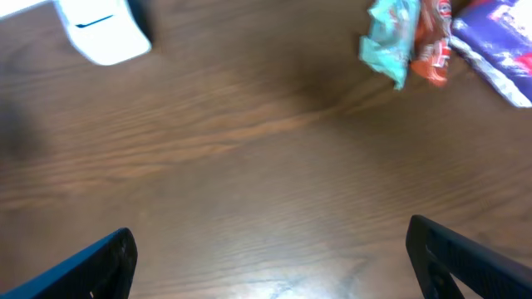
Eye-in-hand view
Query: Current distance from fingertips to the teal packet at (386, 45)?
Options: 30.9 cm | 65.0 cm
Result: 30.9 cm
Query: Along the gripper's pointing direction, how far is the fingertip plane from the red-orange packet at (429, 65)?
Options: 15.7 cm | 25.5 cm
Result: 25.5 cm
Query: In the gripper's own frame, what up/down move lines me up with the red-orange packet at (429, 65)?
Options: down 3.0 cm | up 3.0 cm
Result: up 3.0 cm
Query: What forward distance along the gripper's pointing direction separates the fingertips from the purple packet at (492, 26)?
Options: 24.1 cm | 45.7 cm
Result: 24.1 cm
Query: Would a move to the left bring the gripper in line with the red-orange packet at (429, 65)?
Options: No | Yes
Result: No
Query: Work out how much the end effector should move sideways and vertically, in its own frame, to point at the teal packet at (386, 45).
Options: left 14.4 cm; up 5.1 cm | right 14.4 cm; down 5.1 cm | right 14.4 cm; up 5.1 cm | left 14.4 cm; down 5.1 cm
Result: right 14.4 cm; up 5.1 cm
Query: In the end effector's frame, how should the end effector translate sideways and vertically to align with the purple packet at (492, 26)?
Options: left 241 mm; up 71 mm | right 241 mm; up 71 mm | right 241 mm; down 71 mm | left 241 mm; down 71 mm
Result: right 241 mm; up 71 mm
